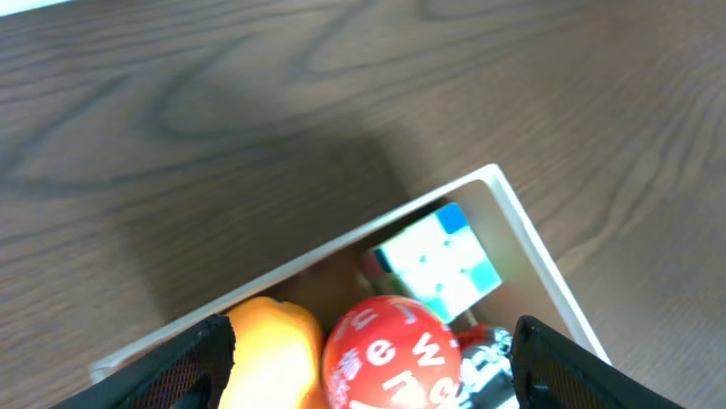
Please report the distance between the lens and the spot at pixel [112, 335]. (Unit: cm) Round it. It's roughly 21 cm from the lens.
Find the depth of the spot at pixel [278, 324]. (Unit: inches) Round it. It's 7 in away.
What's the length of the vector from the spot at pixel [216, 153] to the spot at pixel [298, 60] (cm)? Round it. Just about 10 cm.
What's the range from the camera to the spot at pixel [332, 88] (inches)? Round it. I'd say 11 in.
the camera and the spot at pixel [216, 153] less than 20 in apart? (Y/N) Y
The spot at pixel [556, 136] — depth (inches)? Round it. I'd say 13 in.
